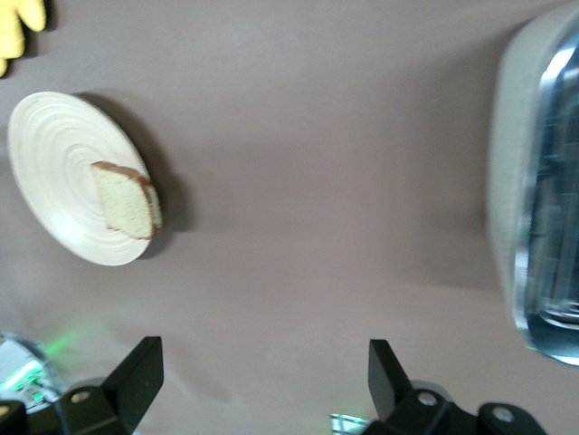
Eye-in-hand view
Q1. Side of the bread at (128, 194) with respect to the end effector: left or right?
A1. The bread at (128, 194)? left.

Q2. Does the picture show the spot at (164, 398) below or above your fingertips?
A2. In the picture, the spot at (164, 398) is below the fingertips.

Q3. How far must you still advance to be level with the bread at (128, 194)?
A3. Close to 366 millimeters.

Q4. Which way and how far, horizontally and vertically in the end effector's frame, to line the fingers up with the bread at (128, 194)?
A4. The gripper should go 229 millimeters left and 55 millimeters up.

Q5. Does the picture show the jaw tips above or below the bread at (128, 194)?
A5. In the picture, the jaw tips are below the bread at (128, 194).

